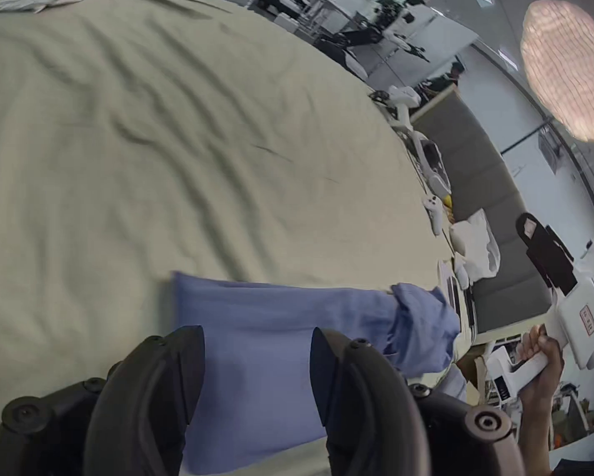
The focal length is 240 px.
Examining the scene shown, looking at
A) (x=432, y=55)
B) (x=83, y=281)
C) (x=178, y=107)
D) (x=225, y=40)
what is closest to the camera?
(x=83, y=281)

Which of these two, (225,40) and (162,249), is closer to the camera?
(162,249)

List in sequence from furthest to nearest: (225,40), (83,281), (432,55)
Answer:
1. (432,55)
2. (225,40)
3. (83,281)

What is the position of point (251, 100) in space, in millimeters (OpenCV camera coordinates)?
(-59, -196, 295)

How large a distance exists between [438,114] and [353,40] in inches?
68.37

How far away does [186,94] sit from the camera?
22.1 cm

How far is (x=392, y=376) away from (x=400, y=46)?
290.1 centimetres

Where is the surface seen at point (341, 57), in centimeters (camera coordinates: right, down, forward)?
(53.5, -184.5, 196.2)

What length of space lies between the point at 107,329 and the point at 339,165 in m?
0.374

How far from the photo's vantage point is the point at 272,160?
0.882 ft

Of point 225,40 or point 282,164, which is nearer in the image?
point 282,164

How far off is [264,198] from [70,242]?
0.180m

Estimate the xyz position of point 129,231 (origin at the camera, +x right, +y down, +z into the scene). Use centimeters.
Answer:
(-11.8, -0.4, 13.8)

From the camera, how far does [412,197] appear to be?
0.599m

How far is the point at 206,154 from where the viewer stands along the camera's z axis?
8.22 inches

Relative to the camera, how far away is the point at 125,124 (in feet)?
0.524

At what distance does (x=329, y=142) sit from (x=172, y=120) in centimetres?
26.9

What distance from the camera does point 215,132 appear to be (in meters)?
0.227

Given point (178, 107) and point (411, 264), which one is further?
point (411, 264)

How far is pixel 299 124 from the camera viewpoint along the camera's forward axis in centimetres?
34.8

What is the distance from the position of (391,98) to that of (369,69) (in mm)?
2916

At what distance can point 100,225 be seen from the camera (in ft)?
0.409

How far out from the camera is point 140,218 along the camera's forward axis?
5.79 inches
